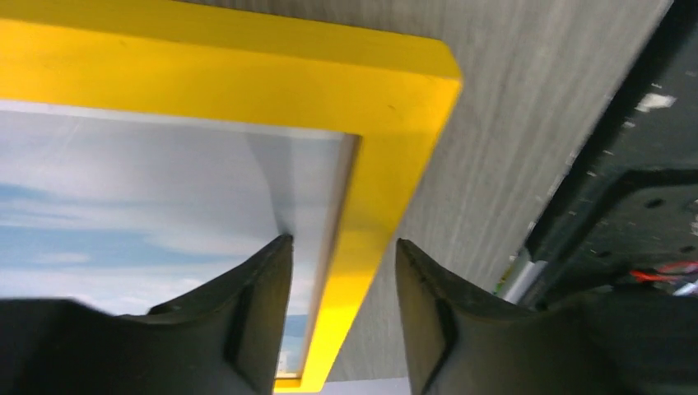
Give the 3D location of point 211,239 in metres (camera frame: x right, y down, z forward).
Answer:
(-0.057, 0.017, 0.148)

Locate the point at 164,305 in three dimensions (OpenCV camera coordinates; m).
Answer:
(-0.040, 0.023, 0.076)

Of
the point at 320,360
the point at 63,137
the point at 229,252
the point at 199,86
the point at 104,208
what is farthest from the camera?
the point at 320,360

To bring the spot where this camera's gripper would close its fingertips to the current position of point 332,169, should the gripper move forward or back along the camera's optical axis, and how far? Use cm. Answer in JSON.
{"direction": "back", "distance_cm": 2.8}

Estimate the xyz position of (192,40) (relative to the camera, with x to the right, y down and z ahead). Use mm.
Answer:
(-33, -34, 75)

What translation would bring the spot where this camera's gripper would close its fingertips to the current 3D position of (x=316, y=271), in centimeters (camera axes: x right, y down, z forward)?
(-1.3, 1.7, 2.4)

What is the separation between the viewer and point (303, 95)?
86mm

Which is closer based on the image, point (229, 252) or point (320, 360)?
point (229, 252)

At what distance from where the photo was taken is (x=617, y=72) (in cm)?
10.7

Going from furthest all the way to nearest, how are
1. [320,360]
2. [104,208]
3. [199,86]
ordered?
1. [320,360]
2. [104,208]
3. [199,86]

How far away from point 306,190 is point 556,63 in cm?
8.8

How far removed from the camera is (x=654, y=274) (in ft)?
0.608

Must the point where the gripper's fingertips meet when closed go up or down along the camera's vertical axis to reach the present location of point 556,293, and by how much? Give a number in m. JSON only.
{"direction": "down", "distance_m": 0.036}

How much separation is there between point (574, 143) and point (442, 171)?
0.048 m

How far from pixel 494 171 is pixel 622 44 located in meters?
0.055

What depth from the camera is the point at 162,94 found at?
0.083 metres

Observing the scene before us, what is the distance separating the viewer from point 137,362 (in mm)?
46

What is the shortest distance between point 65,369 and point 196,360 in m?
0.024

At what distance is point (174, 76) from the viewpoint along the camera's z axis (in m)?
0.079

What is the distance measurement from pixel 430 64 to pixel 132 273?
0.160 m

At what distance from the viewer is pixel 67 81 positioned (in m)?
0.078

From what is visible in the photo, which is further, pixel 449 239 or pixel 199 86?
pixel 449 239

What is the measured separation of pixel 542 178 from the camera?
0.470ft

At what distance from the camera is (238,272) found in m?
0.100

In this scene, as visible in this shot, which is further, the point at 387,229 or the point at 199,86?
the point at 387,229

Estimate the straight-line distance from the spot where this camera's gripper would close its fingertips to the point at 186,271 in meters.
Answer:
0.077

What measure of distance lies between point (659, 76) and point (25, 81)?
16.9 cm
